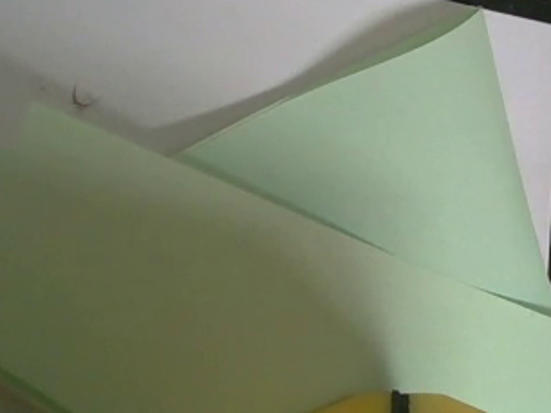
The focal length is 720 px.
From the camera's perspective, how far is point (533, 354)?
11.5 cm

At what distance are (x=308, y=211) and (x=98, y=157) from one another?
2.6 cm

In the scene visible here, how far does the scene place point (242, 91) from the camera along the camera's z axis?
7.9cm

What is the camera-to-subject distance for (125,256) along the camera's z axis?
7.4cm

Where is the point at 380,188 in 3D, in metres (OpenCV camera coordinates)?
(0.014, -0.002, 0.093)

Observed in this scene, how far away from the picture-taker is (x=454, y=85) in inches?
3.87

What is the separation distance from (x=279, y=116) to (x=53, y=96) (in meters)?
0.025

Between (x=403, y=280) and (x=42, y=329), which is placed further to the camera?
(x=403, y=280)

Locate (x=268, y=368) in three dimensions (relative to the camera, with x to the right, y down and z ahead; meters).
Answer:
(-0.001, 0.019, 0.085)

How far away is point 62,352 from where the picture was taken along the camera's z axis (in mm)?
72

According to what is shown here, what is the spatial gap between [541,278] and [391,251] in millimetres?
36

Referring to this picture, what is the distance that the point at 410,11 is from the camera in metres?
0.092

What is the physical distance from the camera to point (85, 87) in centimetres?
7.0

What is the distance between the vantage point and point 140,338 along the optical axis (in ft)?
0.250

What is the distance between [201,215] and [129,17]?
0.022 m

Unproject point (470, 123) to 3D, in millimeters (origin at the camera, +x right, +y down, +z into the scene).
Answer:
(28, -12, 101)

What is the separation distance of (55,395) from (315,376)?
0.101 ft

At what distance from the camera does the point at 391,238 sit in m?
0.095

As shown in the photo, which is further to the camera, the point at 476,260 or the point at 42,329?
the point at 476,260
